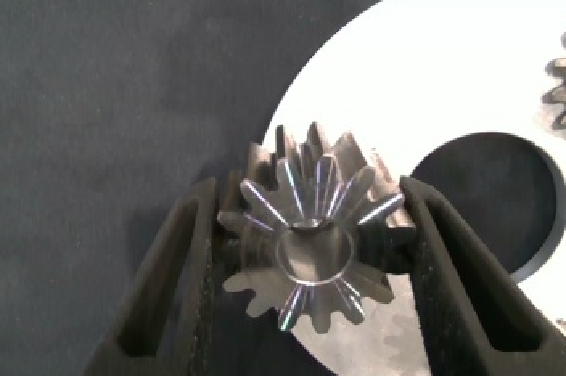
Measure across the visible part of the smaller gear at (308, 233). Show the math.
Physical span ≈ 4.3 cm
Endpoints: (300, 315), (319, 128)
Apparent span = sqrt((319 - 300)^2 + (315 - 128)^2) = 188 px
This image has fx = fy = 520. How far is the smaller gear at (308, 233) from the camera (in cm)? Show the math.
Depth = focal length * physical span / apparent span = 520 * 4.3 / 188 = 11.9 cm
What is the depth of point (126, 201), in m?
0.17
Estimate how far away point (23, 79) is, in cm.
16.2
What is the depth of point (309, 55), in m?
0.15
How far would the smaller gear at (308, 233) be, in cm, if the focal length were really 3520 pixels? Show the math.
Depth = focal length * physical span / apparent span = 3520 * 4.3 / 188 = 80.5 cm
